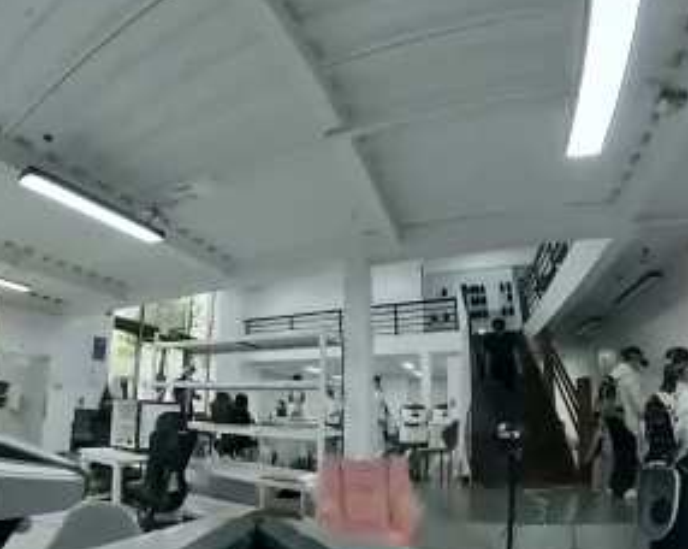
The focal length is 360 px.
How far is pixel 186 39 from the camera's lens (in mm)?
1597

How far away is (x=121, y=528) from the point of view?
1022mm

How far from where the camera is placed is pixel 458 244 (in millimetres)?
3345

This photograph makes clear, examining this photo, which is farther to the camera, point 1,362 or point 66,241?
point 1,362

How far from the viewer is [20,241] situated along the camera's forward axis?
10.495ft

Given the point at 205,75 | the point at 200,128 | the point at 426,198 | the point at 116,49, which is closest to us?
the point at 116,49

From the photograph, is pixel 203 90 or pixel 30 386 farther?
pixel 30 386

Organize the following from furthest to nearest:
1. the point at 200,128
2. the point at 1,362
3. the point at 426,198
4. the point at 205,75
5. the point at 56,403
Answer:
1. the point at 56,403
2. the point at 1,362
3. the point at 426,198
4. the point at 200,128
5. the point at 205,75

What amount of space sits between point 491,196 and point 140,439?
360.1cm

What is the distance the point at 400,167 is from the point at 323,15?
1285mm

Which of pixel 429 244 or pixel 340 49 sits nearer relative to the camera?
pixel 340 49

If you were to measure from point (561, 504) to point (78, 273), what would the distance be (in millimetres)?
6184

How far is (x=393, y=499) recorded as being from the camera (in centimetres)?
223.7

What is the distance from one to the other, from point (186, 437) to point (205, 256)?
6.327 ft

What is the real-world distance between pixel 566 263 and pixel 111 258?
5540 millimetres

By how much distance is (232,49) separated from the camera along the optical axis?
1.702 meters

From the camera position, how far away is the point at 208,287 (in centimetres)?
435.6

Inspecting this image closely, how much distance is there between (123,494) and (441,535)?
275.1 centimetres

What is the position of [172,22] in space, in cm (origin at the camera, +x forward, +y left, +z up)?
(149.2, 73.4, 122.8)

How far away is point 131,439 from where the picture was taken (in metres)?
2.647

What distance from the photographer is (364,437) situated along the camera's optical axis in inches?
115.45

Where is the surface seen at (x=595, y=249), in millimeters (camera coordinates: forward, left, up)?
(3549, -2526, 323)

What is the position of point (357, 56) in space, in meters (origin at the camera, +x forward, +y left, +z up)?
(1.829, -0.101, 1.111)
